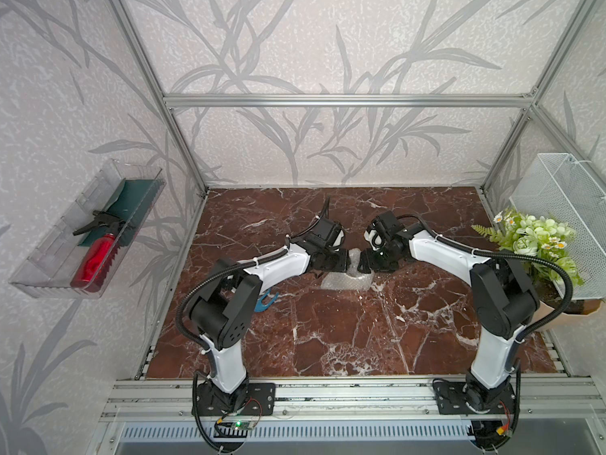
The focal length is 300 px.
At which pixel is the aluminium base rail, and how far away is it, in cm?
(163, 399), 76.5 cm
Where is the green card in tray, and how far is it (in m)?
(142, 195), 0.700 m
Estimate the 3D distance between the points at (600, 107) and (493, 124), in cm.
32.1
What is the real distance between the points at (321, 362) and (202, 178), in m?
0.847
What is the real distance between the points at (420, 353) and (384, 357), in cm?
10.1
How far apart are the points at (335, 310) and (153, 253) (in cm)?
60.5
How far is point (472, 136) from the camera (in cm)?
109.9
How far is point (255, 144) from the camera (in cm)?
111.2
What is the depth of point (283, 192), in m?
1.219
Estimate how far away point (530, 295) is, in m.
0.517
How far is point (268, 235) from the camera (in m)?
1.077
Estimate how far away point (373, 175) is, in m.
1.237
